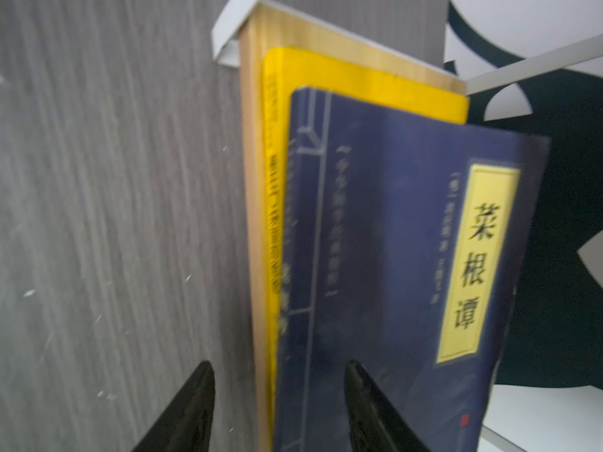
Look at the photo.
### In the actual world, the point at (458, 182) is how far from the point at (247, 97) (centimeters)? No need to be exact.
10

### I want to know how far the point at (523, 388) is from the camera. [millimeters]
293

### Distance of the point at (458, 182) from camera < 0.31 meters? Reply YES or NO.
YES.

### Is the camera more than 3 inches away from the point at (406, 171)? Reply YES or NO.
YES.

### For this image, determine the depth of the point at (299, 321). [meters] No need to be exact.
0.09

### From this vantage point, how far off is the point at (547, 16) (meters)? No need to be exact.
0.24

